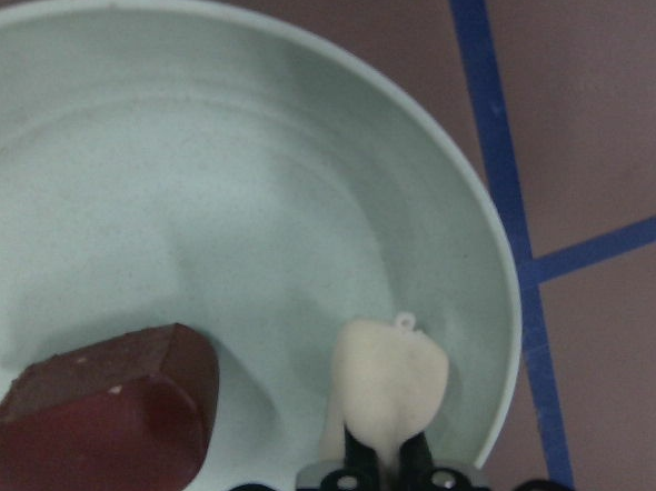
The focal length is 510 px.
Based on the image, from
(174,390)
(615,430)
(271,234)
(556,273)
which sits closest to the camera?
(174,390)

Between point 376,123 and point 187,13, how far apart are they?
0.052 m

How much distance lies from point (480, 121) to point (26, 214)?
0.133 meters

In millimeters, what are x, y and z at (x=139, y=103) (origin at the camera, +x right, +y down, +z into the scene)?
(-49, -37, 136)

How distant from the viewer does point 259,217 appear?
0.501 ft

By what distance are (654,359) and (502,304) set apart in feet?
0.296

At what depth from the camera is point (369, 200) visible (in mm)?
152

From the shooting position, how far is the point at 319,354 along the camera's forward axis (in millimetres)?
171

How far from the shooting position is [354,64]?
4.76 inches

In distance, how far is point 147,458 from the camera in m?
0.134

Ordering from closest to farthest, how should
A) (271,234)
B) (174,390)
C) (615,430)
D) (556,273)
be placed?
(174,390) < (271,234) < (556,273) < (615,430)

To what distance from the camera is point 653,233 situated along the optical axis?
0.572 ft

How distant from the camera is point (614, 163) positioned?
164mm

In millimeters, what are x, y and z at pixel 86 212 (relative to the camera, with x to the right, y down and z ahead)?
(-68, -9, 146)

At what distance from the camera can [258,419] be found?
0.582 feet

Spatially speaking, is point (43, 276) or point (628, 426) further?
point (628, 426)

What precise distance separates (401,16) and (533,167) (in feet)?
0.203

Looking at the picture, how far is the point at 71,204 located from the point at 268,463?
11.0 centimetres

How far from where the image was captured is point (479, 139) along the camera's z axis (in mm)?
156

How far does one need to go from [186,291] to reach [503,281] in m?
0.095

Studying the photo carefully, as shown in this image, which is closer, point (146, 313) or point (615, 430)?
point (146, 313)

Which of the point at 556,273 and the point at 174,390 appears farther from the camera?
the point at 556,273

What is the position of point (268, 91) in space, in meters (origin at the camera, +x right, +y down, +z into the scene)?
(-0.015, -0.040, 0.134)
